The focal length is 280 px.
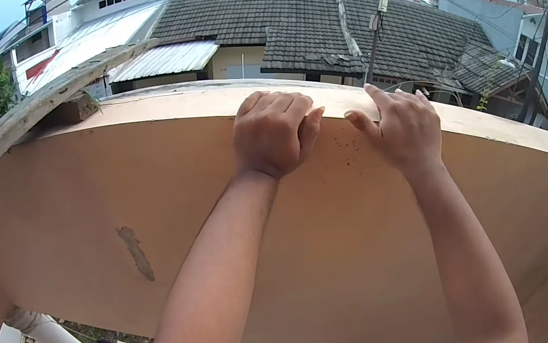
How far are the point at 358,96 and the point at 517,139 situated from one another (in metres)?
0.30

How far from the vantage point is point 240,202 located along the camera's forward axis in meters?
0.31

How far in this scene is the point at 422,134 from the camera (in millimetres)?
327

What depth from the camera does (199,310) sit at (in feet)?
0.66

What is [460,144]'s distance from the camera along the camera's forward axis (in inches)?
14.29

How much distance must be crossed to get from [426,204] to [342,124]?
0.507 ft

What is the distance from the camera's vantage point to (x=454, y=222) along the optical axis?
27.4cm

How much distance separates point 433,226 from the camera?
30.3 cm

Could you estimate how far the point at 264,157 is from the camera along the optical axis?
1.166 feet

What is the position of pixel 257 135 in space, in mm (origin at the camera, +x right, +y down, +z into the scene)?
(-20, -45, 345)

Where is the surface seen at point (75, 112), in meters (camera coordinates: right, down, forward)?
(-0.366, -0.120, 0.415)

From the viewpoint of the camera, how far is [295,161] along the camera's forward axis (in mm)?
361

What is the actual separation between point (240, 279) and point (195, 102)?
11.72 inches

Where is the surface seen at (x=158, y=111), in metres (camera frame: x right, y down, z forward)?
(-0.181, -0.096, 0.406)

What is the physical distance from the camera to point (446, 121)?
1.283ft
